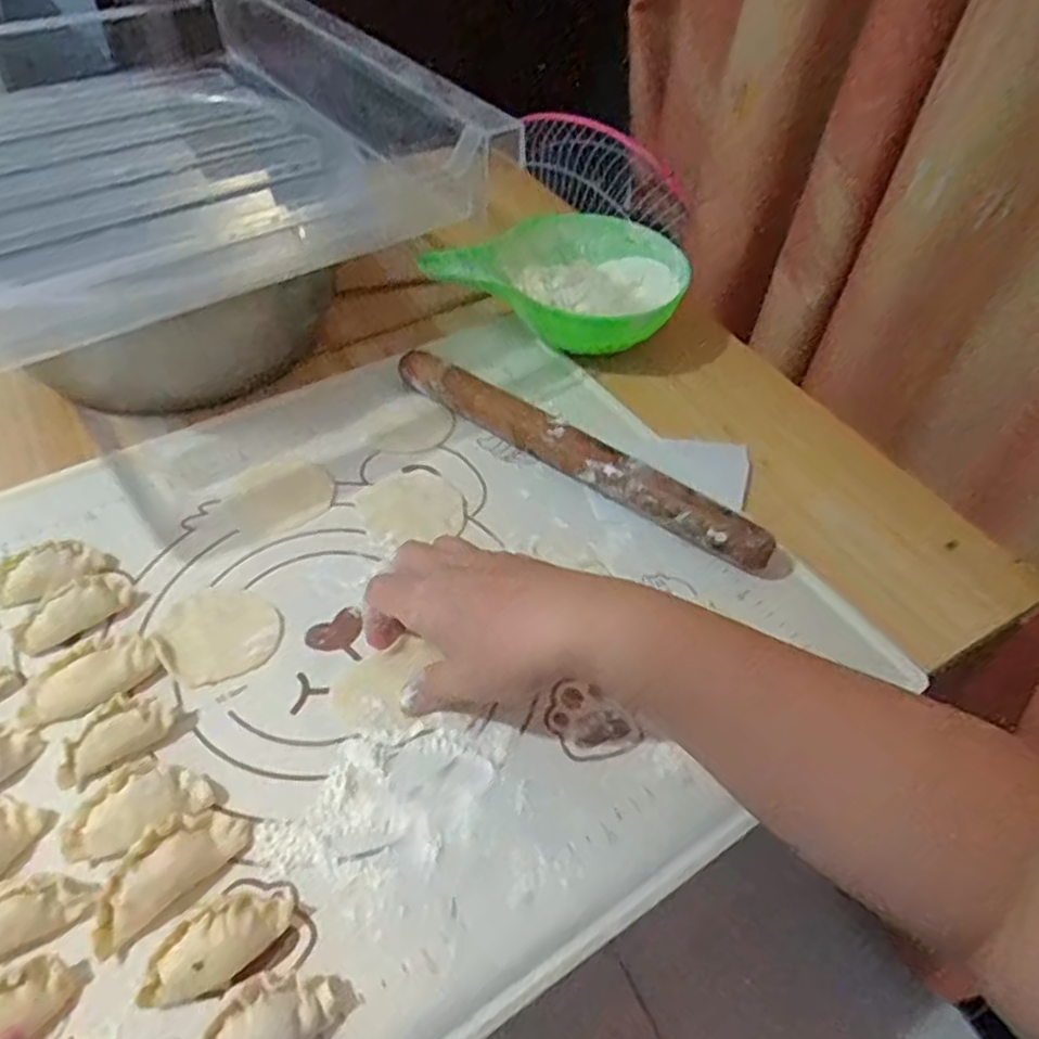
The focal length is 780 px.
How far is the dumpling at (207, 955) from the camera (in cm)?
31.1
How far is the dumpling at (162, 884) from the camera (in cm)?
32.8
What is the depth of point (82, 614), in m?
0.403
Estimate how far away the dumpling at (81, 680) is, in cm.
38.8
